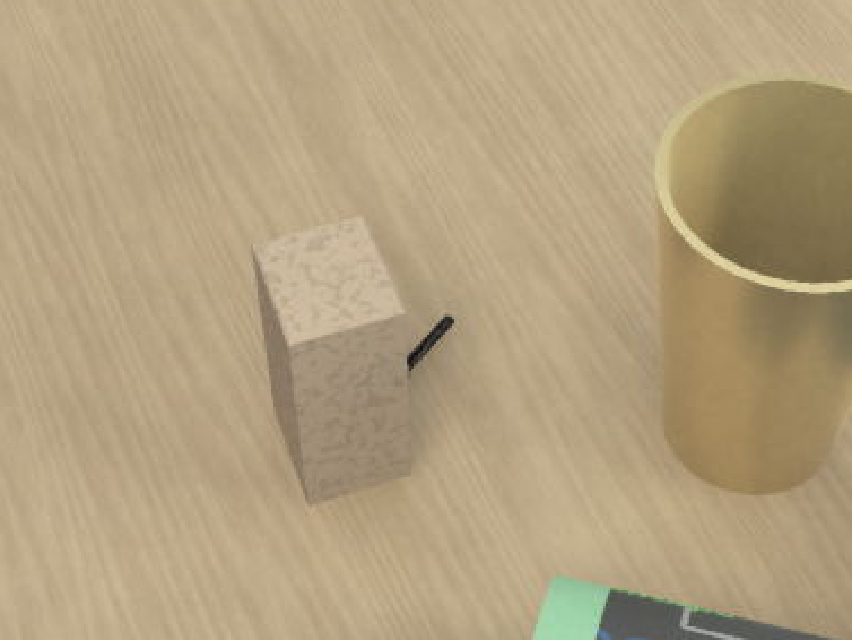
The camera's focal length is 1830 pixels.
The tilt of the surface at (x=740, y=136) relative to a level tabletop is 84°.
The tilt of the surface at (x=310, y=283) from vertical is 90°.
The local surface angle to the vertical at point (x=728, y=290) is 6°.
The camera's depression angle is 53°.
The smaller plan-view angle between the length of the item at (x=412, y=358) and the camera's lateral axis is 53°.
